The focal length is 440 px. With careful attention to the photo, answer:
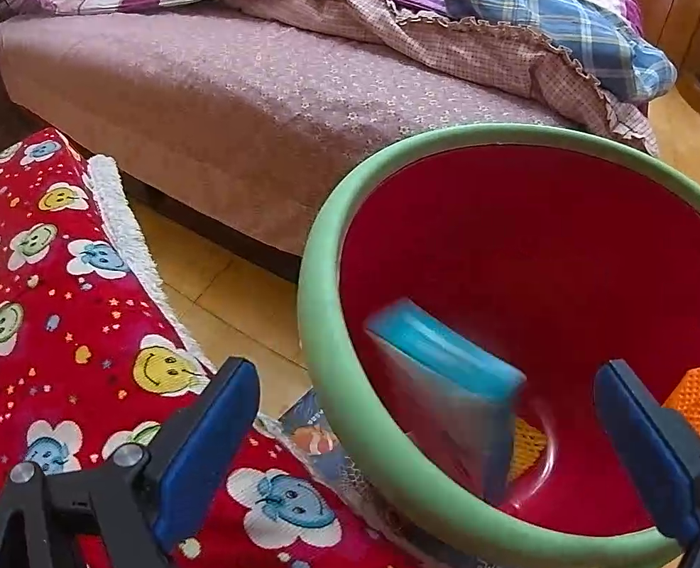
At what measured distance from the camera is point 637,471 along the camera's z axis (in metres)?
0.074

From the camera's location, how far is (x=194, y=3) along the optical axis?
79.2 cm

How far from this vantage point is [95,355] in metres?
0.166

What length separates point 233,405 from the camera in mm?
102

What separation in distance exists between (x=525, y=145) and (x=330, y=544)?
0.766 ft

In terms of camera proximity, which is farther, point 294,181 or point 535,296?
point 294,181

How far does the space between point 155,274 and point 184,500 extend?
0.230 meters

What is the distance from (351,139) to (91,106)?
2.296 ft

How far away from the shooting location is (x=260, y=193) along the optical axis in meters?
0.672

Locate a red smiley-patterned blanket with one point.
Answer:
(45, 284)

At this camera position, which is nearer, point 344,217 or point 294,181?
point 344,217

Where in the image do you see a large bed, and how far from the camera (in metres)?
(308, 57), 0.584 metres

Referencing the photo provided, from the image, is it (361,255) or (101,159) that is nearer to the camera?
(361,255)

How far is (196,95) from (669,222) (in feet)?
2.106

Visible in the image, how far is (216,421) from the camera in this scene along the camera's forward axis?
0.304ft

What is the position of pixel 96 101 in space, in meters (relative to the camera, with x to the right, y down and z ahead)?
(-0.576, -0.370, 0.779)

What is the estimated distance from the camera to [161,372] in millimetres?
164

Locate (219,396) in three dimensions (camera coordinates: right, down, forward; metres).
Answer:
(-0.031, 0.026, 0.097)

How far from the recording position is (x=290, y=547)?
0.123 meters
